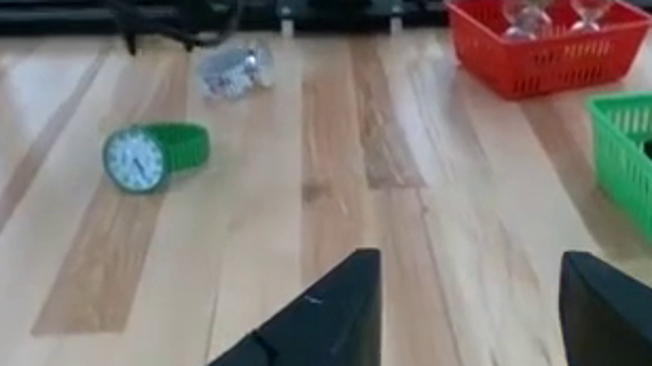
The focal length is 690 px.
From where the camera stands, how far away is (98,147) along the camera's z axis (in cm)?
51.5

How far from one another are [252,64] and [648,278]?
344mm

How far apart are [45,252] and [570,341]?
376 mm

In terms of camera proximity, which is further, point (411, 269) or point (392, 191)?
point (392, 191)

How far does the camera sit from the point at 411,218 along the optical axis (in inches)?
16.92

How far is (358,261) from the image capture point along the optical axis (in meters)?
0.102

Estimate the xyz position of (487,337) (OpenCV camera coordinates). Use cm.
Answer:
(8.3, 7.8, 34.5)

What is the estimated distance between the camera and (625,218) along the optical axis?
42.0 cm

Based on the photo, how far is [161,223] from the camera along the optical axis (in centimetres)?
43.7

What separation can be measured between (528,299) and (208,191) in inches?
8.55

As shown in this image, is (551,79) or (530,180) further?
(551,79)

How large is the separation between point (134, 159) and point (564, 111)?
32.9cm

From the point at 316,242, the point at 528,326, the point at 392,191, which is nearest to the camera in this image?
the point at 528,326

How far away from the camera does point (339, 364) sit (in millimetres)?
74

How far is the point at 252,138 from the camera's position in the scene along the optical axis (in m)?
0.520

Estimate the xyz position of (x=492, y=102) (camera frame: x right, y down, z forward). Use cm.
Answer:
(13.9, -6.7, 55.9)

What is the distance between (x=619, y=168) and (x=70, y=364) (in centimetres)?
32.6

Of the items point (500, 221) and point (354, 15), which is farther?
point (354, 15)

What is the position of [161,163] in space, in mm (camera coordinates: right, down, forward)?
(-103, -13, 456)

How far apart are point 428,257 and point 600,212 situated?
0.122m

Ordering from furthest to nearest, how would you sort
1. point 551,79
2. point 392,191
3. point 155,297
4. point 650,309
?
point 551,79, point 392,191, point 155,297, point 650,309

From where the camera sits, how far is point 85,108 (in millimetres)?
566

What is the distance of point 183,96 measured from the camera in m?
0.580
